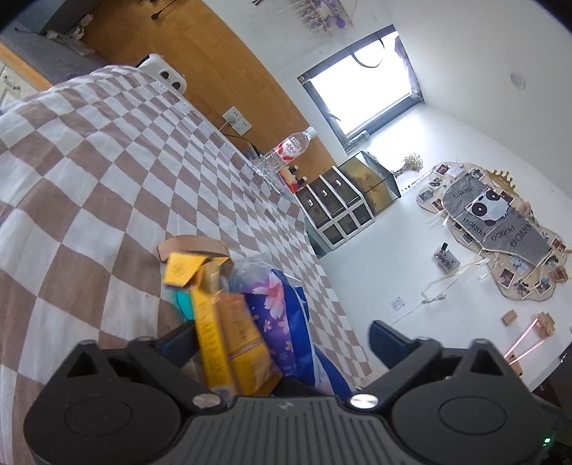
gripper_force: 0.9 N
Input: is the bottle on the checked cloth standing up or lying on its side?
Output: lying on its side
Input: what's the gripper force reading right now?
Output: 0.9 N
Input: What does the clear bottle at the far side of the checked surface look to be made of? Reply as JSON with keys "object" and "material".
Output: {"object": "bottle", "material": "plastic"}
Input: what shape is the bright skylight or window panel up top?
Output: four-sided, roughly rectangular
Input: Need depth of pixel <388, 216> from the camera. In centimetres, please. Round it. Tell me briefly.
Output: Close to 133 cm.
Input: What's the range from the camera to the checked tablecloth at <88, 178> in centimetres? Round it. Tell me briefly.
Output: Its depth is about 15 cm.
